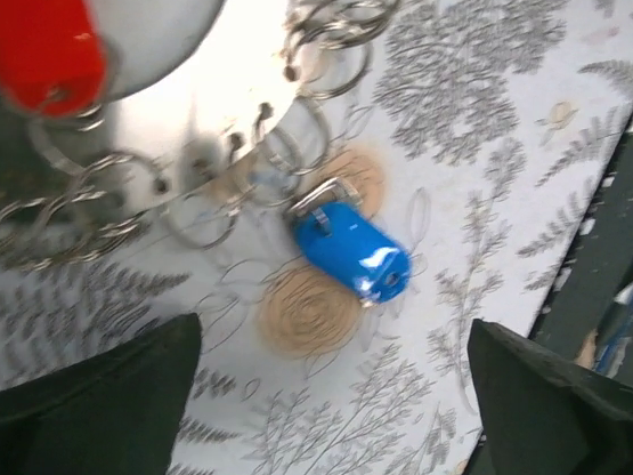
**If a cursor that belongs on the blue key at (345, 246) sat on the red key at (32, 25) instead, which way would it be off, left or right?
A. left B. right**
A.

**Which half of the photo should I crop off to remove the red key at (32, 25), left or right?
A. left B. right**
A.

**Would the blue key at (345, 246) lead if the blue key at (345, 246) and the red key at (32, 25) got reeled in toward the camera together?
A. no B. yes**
A.

